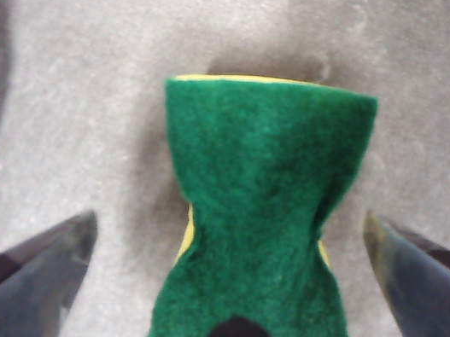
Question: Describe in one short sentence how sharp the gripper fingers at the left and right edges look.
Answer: The gripper fingers at both edges look blurry and out of focus.

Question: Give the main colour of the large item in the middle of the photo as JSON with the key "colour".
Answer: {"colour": "green"}

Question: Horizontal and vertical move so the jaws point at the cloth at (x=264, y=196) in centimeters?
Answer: 0.9 right and 1.6 up

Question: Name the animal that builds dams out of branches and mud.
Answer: The beaver

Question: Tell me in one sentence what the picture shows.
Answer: A green, felt-like item with yellow showing along its edges lies on a grey surface between two blurry gripper fingers.

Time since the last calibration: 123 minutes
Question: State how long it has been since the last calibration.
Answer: 123 minutes

